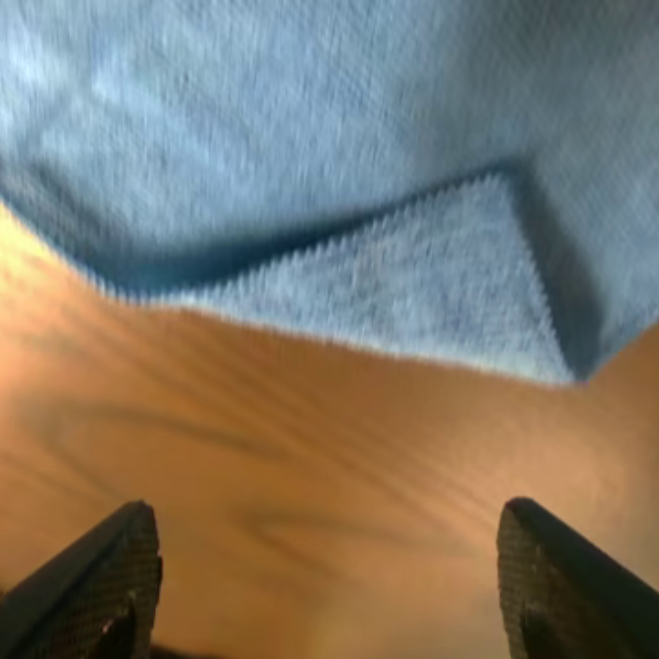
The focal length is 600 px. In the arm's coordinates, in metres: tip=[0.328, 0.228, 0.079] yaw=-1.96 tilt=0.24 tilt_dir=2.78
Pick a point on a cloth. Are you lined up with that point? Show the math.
Cloth: at (432, 180)
Where the gripper would land: (319, 269)
Gap right in the image ≈ 0.029 m
Gap up in the image ≈ 0.022 m
Image right, in the arm's axes = (cos(yaw), sin(yaw)) = (cos(-1.96), sin(-1.96)) = (-0.379, -0.925)
Image up, in the arm's axes = (-sin(yaw), cos(yaw)) = (0.925, -0.379)
Move = gap right × image right + gap up × image up = 0.029 × (-0.379, -0.925) + 0.022 × (0.925, -0.379) = (0.009, -0.035) m
Target = tip + move = (0.328, 0.228) + (0.009, -0.035) = (0.337, 0.193) m
Distance to move = √(0.009² + (-0.035)²) = 0.036 m
Lined up (within 0.02 m)? 0.036 ≥ 0.02, so no
